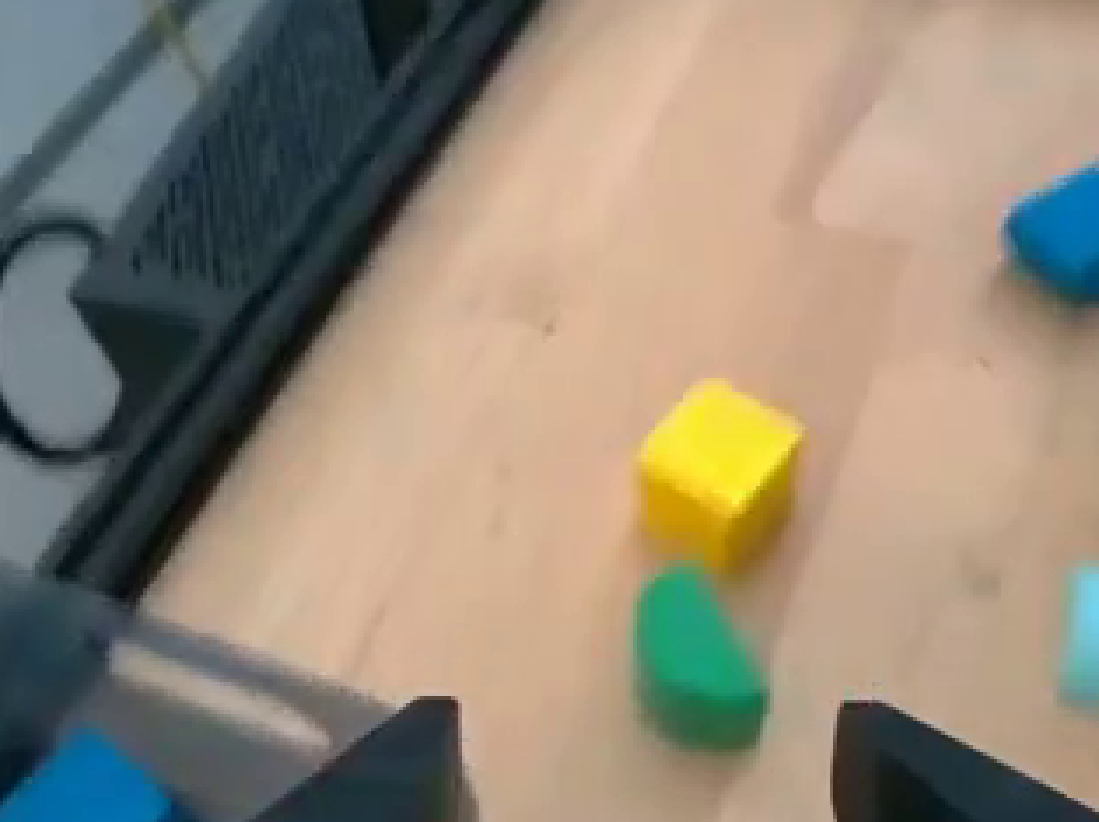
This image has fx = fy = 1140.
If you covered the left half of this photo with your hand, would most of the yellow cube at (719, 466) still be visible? yes
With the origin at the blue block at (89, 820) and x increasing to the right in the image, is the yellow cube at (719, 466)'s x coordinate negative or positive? positive
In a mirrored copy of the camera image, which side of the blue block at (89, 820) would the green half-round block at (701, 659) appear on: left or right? left
